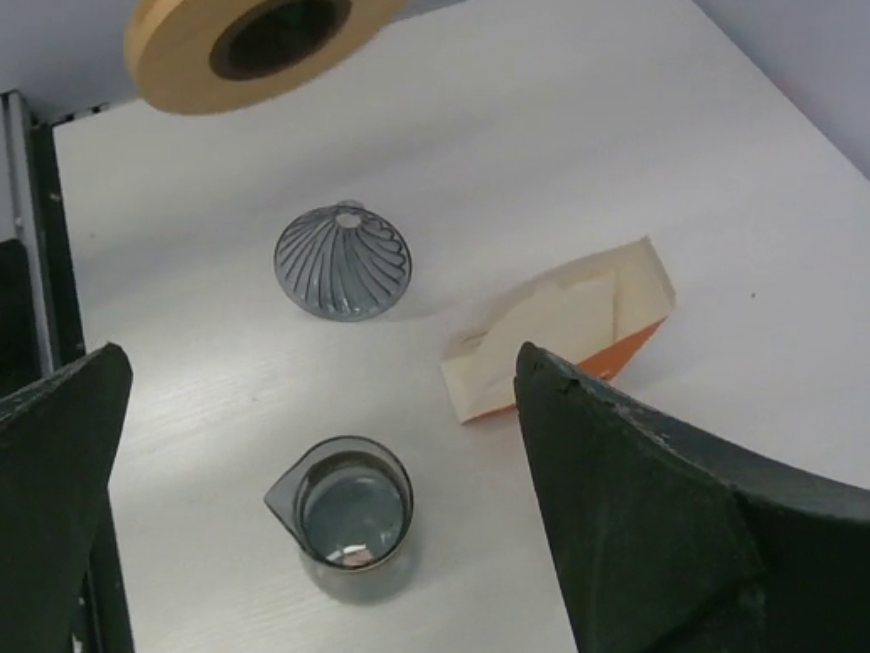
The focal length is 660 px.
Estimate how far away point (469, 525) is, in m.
0.47
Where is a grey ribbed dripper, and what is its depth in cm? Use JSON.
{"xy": [344, 267], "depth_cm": 57.2}
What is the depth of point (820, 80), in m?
0.60
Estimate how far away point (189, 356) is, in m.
0.56
